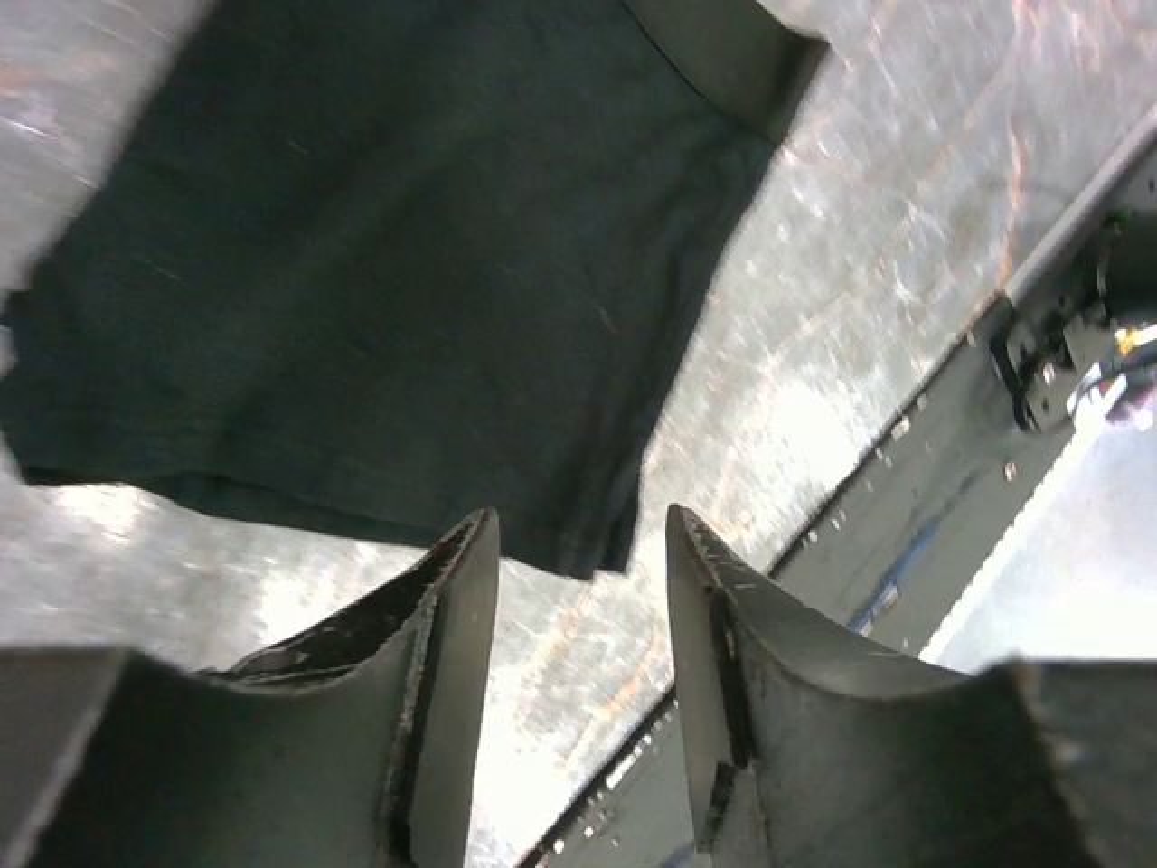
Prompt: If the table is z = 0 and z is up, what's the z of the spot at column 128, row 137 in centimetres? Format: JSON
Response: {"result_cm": 0.0}

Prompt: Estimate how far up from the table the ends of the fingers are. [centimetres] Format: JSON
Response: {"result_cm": 10.0}

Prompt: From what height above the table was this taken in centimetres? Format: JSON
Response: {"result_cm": 22.8}

